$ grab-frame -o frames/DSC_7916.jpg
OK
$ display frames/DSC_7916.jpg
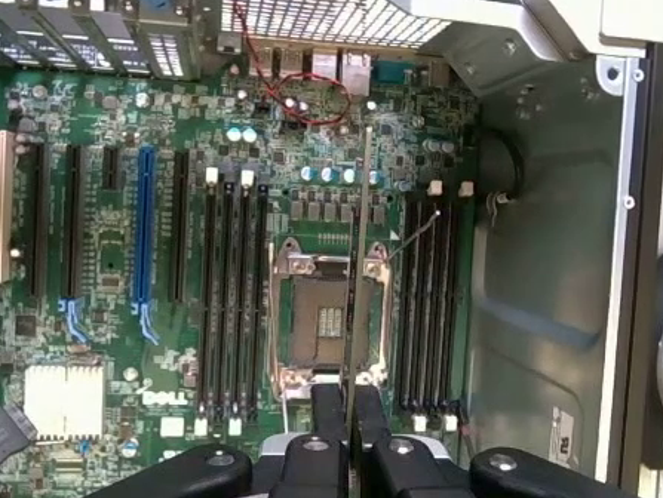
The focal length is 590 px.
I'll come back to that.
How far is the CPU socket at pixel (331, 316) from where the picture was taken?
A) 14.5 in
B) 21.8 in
A
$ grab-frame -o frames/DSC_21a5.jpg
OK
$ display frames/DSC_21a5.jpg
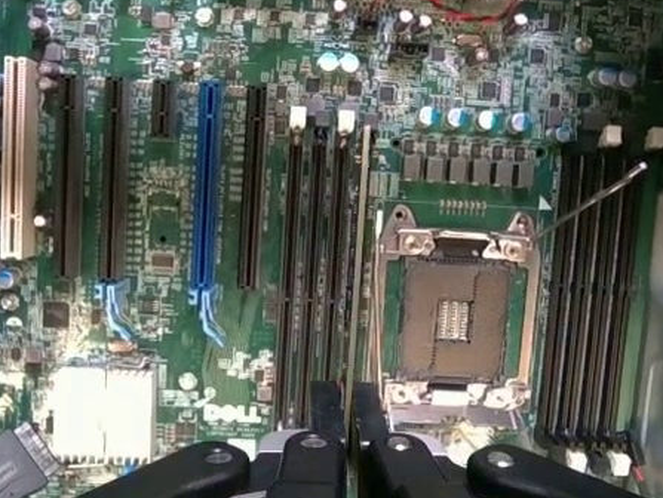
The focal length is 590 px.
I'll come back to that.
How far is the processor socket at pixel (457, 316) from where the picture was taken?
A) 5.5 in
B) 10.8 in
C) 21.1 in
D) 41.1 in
B
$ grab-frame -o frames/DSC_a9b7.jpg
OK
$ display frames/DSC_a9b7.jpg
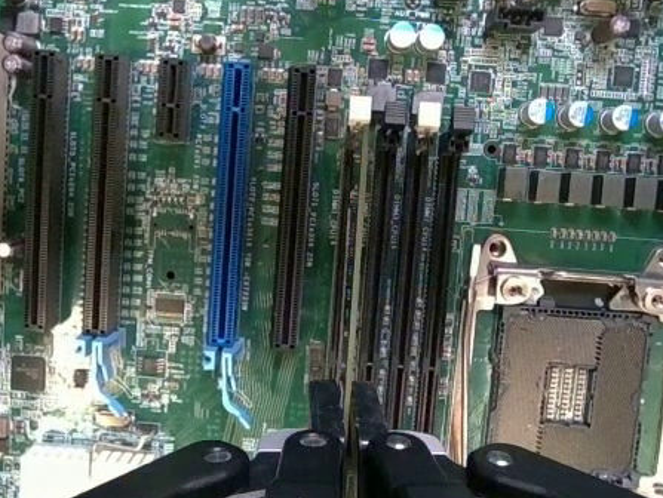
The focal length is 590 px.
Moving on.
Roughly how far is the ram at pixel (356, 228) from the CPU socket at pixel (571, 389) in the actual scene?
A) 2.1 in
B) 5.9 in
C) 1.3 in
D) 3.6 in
D
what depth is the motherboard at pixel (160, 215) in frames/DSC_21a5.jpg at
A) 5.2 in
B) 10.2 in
B
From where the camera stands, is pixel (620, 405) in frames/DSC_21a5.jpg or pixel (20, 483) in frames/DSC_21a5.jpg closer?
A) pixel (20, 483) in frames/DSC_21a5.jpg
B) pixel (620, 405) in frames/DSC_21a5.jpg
A
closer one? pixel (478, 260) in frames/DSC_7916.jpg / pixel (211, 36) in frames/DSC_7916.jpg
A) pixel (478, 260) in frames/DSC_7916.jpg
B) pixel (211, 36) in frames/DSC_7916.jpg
B
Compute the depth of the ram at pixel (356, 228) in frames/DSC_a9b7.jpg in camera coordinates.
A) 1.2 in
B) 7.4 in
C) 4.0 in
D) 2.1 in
B
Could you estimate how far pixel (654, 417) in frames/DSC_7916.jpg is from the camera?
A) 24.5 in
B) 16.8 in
B
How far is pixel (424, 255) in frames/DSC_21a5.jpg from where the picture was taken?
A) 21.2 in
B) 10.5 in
B
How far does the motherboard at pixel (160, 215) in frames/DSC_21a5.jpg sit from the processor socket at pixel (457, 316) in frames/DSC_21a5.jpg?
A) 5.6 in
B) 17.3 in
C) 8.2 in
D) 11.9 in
A
